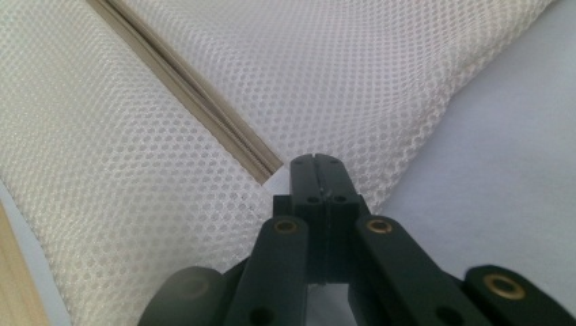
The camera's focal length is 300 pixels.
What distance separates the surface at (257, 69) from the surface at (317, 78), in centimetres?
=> Around 2.8 centimetres
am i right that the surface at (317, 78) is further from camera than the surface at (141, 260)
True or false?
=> True
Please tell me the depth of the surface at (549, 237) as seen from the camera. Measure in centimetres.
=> Around 10.6 centimetres
